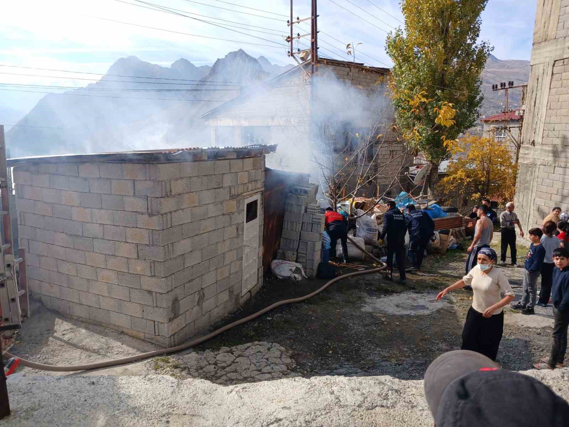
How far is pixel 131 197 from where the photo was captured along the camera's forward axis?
5.29 meters

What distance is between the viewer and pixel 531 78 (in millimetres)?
12305

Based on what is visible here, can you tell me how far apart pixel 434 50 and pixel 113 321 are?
52.6ft

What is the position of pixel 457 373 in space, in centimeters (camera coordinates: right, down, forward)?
(73, 67, 169)

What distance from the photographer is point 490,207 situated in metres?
10.5

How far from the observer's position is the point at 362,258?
10398mm

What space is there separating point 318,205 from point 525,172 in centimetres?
792

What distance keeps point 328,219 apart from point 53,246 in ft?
19.5

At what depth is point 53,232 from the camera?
19.8ft

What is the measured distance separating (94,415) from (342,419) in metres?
1.92

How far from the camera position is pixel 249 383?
383 cm

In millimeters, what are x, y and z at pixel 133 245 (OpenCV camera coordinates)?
(-2047, 435, 5422)

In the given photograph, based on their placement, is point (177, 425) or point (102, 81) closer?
point (177, 425)

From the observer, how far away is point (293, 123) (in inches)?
654

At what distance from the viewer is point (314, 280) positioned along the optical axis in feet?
29.0

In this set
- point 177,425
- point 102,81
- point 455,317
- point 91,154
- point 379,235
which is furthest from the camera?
point 102,81

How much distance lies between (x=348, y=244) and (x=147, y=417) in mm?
7855

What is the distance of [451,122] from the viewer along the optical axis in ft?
44.3

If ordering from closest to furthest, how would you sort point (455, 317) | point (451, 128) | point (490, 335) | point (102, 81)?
point (490, 335) → point (455, 317) → point (451, 128) → point (102, 81)

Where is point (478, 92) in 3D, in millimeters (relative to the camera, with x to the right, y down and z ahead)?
(8342, -5217, 17266)

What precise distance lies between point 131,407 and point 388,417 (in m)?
2.07

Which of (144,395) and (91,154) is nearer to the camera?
(144,395)

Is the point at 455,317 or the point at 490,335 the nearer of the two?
the point at 490,335
